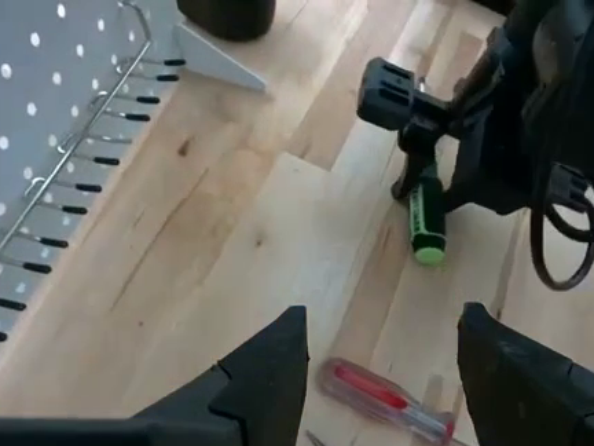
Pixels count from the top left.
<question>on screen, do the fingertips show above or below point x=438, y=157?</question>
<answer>In the photo, the fingertips are below point x=438, y=157.</answer>
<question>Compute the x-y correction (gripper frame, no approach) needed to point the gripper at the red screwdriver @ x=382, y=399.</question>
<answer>The gripper should go 14 mm right and 131 mm down.</answer>
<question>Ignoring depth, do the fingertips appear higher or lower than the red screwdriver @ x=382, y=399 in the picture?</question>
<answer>In the picture, the fingertips appear higher than the red screwdriver @ x=382, y=399.</answer>
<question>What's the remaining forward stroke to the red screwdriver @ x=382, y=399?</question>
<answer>Around 140 mm forward.</answer>
